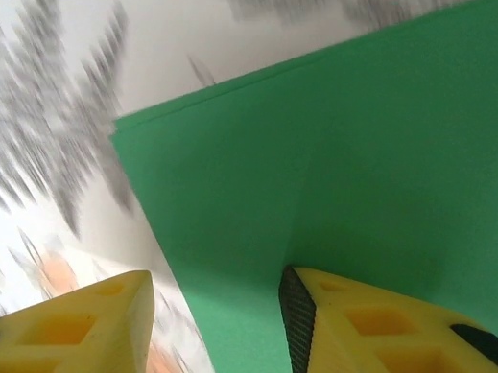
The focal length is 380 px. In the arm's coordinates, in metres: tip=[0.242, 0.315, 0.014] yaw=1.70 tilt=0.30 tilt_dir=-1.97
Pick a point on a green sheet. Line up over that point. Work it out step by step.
Green sheet: at (360, 159)
Where the gripper would land: (225, 275)
Gap right in the picture ≈ 0.030 m
Gap up in the picture ≈ 0.034 m
Picture right, in the arm's axes = (cos(yaw), sin(yaw)) = (cos(1.70), sin(1.70)) = (-0.129, 0.992)
Picture up, in the arm's axes = (-sin(yaw), cos(yaw)) = (-0.992, -0.129)
Move = gap right · picture right + gap up · picture up = 0.030 · (-0.129, 0.992) + 0.034 · (-0.992, -0.129) = (-0.038, 0.025) m
New position = tip + move = (0.242, 0.315) + (-0.038, 0.025) = (0.204, 0.340) m
Length of the move = √((-0.038)² + 0.025²) = 0.045 m
Lined up before moving (within 0.02 m)? 0.045 ≥ 0.02, so no
